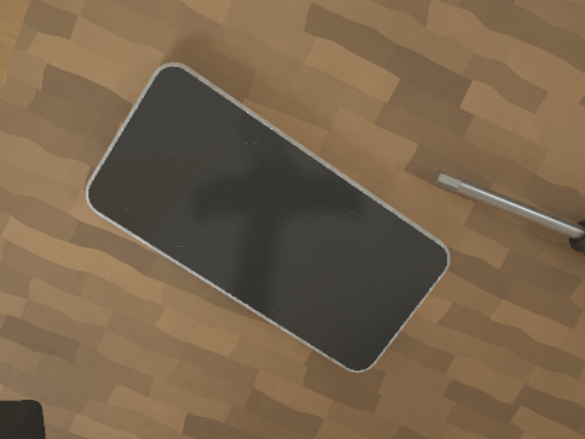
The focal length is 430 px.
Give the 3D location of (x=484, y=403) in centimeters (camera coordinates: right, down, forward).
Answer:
(9.9, 9.5, 23.1)

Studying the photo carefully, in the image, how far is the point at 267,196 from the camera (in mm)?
195

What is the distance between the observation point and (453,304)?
21.9 cm

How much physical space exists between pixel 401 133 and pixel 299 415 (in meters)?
0.150

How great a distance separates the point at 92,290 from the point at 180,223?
58mm

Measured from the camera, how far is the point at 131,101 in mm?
191

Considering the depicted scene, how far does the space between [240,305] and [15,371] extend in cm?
11.8

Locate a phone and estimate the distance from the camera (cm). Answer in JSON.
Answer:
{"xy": [264, 220], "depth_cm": 19.7}

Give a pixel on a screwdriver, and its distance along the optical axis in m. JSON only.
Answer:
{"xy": [582, 234], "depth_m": 0.203}

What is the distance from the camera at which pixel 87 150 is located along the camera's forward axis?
0.193 m

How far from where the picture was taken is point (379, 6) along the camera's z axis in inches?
7.49

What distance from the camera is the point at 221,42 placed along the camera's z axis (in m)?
0.189

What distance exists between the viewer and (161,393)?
21.9 centimetres

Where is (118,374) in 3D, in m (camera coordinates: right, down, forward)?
(-0.088, 0.078, 0.215)

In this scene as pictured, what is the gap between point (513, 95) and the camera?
0.661 ft
